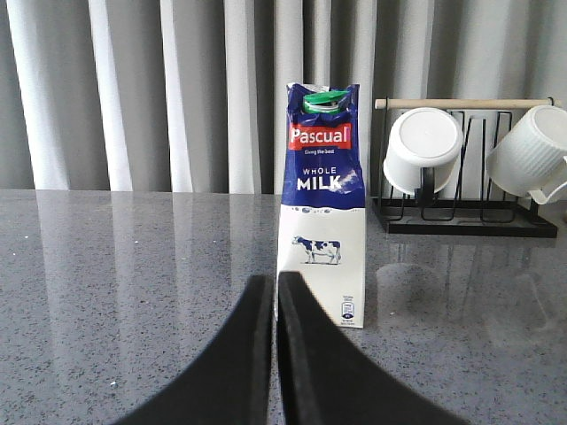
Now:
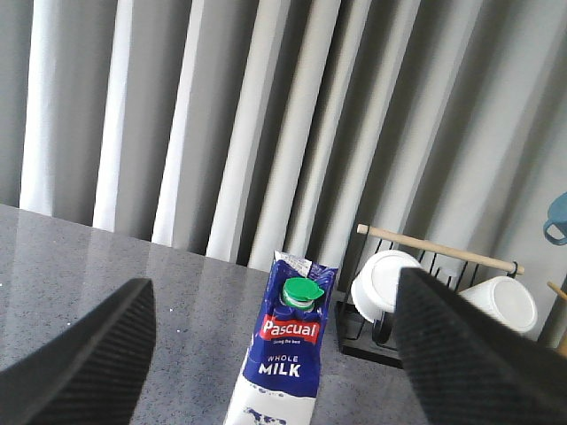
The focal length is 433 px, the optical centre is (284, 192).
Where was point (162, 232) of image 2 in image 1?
[181, 179]
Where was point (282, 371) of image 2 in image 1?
[322, 185]
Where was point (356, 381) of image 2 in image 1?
[410, 248]
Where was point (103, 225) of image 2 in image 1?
[120, 186]
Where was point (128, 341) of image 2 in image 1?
on the gripper
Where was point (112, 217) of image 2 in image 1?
[128, 175]
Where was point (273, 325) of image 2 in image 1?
[300, 132]
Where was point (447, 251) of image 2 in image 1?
[475, 103]
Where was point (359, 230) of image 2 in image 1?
[377, 106]
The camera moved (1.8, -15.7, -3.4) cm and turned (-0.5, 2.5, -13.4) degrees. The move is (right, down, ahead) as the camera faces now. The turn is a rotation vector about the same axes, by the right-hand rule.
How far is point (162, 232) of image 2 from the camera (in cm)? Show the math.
Same point in image 1: (181, 179)
Lens distortion: small
With the camera's turn undone = (181, 179) rotated by (0.5, -2.5, 13.4) degrees = (167, 149)
Disparity in y = 149 - 232 = -83 px
Pixels from centre = 149 - 192 = -43 px
Depth = (focal length * move down - pixels from centre * move ahead) / disparity = (433 * (-15.7) - (-43) * (-3.4)) / (-83) = (-6798.1 - 146.2) / (-83) = -6944.3 / (-83) = 83.7 cm
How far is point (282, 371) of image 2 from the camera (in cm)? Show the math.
Same point in image 1: (322, 185)
Lens distortion: small
With the camera's turn undone = (322, 185) rotated by (0.5, -2.5, 13.4) degrees = (304, 188)
Disparity in y = 188 - 371 = -183 px
Pixels from centre = 188 - 192 = -4 px
Depth = (focal length * move down - pixels from centre * move ahead) / disparity = (433 * (-15.7) - (-4) * (-3.4)) / (-183) = (-6798.1 - 13.6) / (-183) = -6811.7 / (-183) = 37.2 cm
